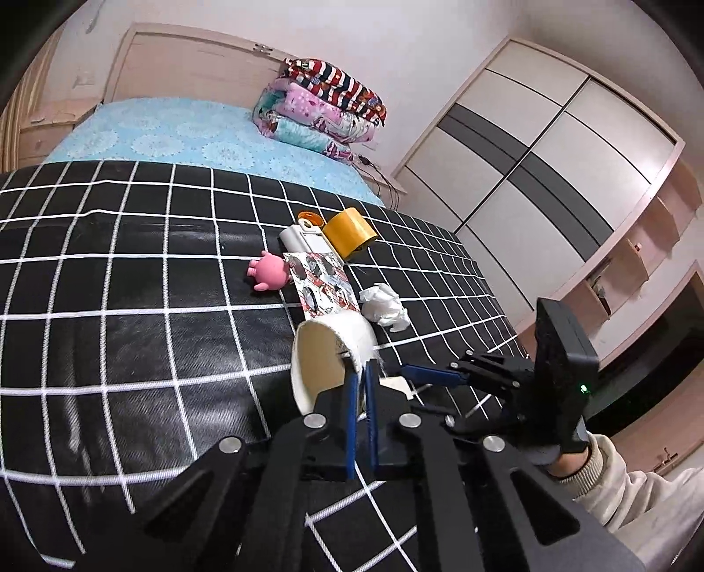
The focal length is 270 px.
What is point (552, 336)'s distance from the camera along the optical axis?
0.15 metres

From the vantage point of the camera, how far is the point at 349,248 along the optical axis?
0.28 m

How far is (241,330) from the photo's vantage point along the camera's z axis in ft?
0.59

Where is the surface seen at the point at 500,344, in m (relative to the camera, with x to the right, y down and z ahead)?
(0.246, 0.076, 0.421)

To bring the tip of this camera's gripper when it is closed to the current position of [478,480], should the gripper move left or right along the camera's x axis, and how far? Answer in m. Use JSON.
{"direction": "right", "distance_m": 0.034}

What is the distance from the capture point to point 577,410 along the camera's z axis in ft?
0.41

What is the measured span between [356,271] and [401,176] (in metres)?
2.32

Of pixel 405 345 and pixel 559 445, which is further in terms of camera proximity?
pixel 405 345

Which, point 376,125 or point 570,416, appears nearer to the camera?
point 570,416

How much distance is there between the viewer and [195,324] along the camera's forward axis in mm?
159

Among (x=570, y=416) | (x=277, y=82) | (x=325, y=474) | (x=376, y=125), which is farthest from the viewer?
(x=376, y=125)

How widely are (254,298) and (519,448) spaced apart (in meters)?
0.23

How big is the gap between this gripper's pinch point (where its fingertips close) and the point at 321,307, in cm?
9.3

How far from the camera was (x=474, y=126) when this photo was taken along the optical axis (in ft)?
5.63

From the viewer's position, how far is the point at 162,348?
13.5cm

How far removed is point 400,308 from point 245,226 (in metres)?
0.17

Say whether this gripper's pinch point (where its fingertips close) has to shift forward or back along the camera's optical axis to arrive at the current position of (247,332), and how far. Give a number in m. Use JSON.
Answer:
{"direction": "forward", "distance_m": 0.051}

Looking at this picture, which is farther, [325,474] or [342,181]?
[342,181]

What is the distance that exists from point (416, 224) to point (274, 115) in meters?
1.17

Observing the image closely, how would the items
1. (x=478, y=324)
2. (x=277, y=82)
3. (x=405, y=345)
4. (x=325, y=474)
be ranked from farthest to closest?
(x=277, y=82) > (x=478, y=324) > (x=405, y=345) > (x=325, y=474)

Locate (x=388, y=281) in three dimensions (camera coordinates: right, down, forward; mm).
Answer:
(36, -24, 330)

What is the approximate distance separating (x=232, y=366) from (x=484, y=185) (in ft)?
6.83

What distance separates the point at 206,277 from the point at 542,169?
2043mm

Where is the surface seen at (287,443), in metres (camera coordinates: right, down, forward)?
(-0.021, 0.041, 0.069)

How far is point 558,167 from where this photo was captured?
1301mm

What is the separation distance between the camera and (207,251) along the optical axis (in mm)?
199

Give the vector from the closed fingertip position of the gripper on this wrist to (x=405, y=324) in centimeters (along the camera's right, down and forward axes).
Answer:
(4.3, -1.3, 12.2)
